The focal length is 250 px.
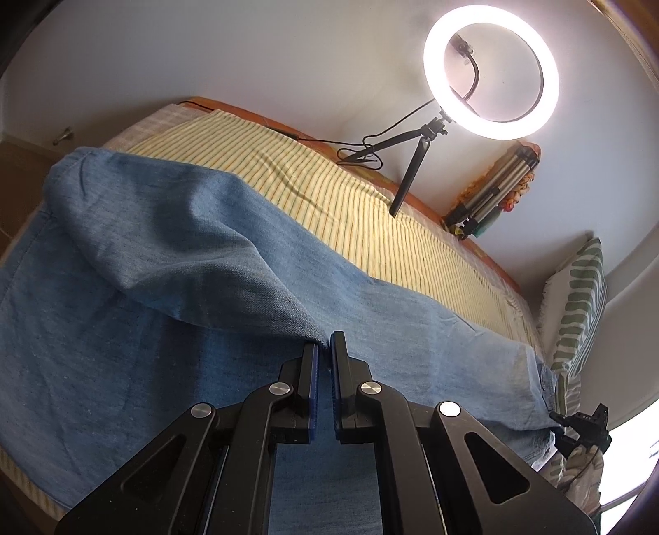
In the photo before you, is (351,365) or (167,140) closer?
(351,365)

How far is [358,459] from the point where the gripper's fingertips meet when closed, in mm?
92

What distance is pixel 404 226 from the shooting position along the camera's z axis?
1.273 feet

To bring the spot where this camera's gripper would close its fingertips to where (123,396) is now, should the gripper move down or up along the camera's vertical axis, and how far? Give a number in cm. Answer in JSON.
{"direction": "down", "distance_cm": 2.9}

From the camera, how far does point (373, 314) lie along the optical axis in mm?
193

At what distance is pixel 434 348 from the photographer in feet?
0.66

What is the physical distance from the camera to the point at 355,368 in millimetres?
92

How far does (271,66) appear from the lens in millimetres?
330

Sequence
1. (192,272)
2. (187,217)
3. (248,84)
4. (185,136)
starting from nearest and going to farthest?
(192,272)
(187,217)
(185,136)
(248,84)

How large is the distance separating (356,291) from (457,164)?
16.96 inches

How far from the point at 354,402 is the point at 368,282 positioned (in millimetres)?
141

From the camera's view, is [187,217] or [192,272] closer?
[192,272]

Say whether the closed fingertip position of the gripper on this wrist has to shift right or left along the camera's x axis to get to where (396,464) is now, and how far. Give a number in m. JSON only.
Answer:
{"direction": "right", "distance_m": 0.017}

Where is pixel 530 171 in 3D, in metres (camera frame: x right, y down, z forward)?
(0.433, -0.215, 0.372)

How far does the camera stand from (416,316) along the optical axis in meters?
0.21

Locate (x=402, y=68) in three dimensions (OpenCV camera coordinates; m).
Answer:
(0.133, -0.353, 0.317)

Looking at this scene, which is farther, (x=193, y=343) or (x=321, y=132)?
(x=321, y=132)

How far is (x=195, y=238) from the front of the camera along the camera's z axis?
0.473 ft

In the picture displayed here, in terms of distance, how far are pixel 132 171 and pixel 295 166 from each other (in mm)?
221

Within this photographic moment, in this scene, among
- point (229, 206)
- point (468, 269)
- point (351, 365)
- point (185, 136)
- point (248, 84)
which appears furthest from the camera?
point (468, 269)

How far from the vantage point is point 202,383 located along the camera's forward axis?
0.387 ft

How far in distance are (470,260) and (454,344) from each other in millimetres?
345

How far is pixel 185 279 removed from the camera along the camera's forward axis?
0.409 ft

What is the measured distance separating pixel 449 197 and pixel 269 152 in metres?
0.41

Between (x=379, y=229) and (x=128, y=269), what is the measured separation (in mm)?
300

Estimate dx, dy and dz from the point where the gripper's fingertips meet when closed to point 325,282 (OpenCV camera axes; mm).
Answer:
(0, -28, 55)

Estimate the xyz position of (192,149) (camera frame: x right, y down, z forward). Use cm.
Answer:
(-16.1, -14.9, 24.9)
